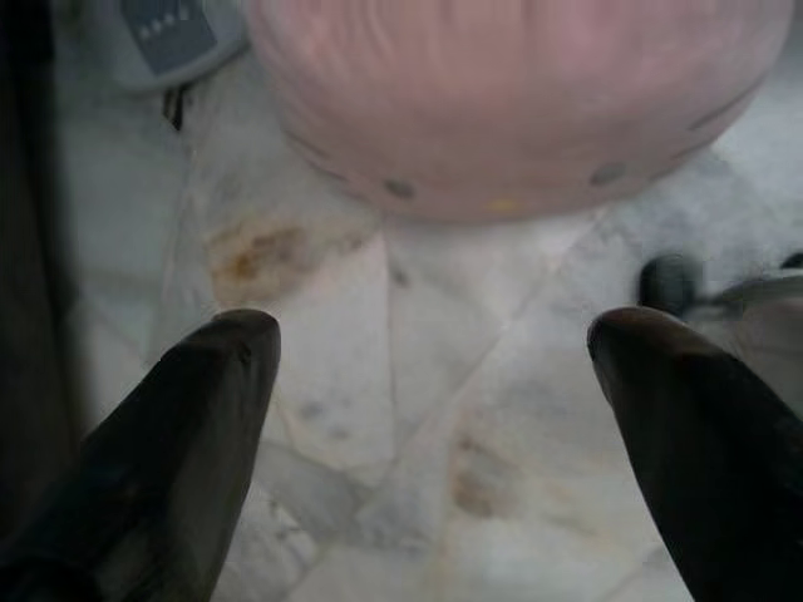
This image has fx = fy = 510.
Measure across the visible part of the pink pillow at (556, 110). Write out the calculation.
True span ≈ 35.4 cm
Endpoints: (282, 110), (743, 110)
Span in the image = 743 - 282 = 461 px
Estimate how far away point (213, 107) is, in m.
0.69
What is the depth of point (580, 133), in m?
0.35
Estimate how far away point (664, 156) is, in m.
0.40
